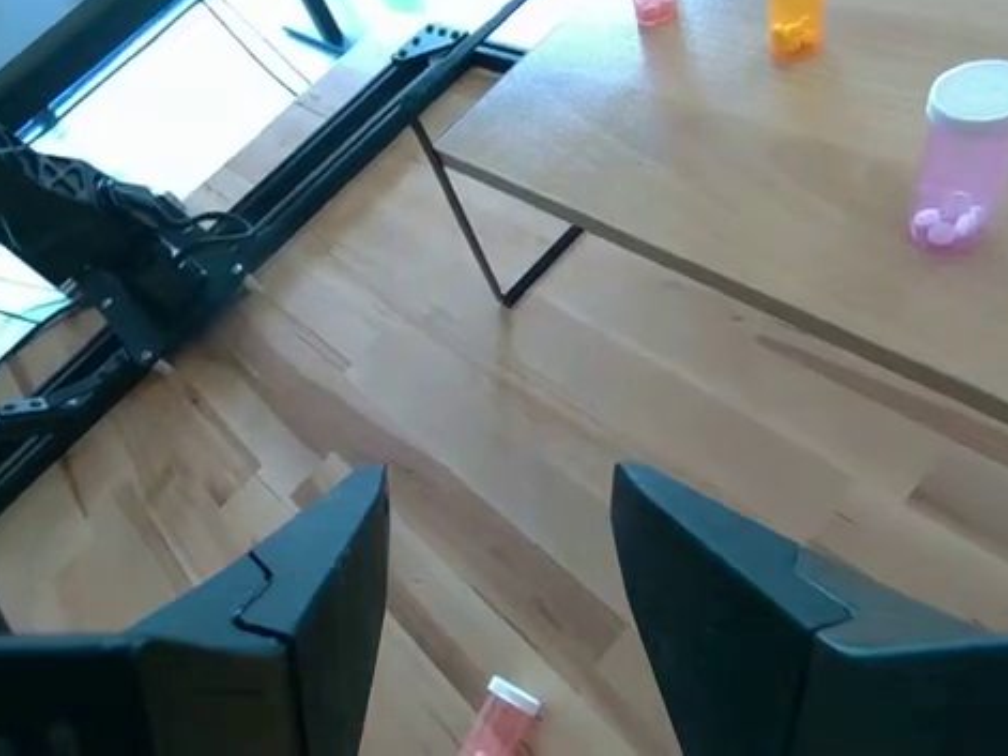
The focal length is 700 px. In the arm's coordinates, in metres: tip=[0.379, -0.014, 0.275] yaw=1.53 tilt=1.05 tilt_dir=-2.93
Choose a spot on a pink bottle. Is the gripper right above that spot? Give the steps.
Pink bottle: pixel (981, 95)
Where the gripper would land: (714, 747)
Offset right in the picture ≈ 0.129 m
Offset up in the picture ≈ 0.138 m
Picture right, in the arm's axes = (cos(yaw), sin(yaw)) = (cos(1.53), sin(1.53)) = (0.041, 0.999)
Picture up, in the arm's axes = (-sin(yaw), cos(yaw)) = (-0.999, 0.041)
Move = offset right * picture right + offset up * picture up = 0.129 * (0.041, 0.999) + 0.138 * (-0.999, 0.041) = (-0.133, 0.135) m
Goal = tip + move = (0.379, -0.014) + (-0.133, 0.135) = (0.246, 0.121) m
Distance to move = sqrt((-0.133)^2 + 0.135^2) = 0.190 m
Lined up (within 0.02 m)? 0.190 >= 0.02, so no
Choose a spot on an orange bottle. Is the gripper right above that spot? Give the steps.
Orange bottle: pixel (786, 37)
Where the gripper would land: (714, 747)
Offset right in the picture ≈ 0.108 m
Offset up in the picture ≈ 0.266 m
Picture right, in the arm's axes = (cos(yaw), sin(yaw)) = (cos(1.53), sin(1.53)) = (0.041, 0.999)
Picture up, in the arm's axes = (-sin(yaw), cos(yaw)) = (-0.999, 0.041)
Move = offset right * picture right + offset up * picture up = 0.108 * (0.041, 0.999) + 0.266 * (-0.999, 0.041) = (-0.261, 0.119) m
Goal = tip + move = (0.379, -0.014) + (-0.261, 0.119) = (0.118, 0.105) m
Distance to move = sqrt((-0.261)^2 + 0.119^2) = 0.287 m
Lined up (within 0.02 m)? 0.287 >= 0.02, so no
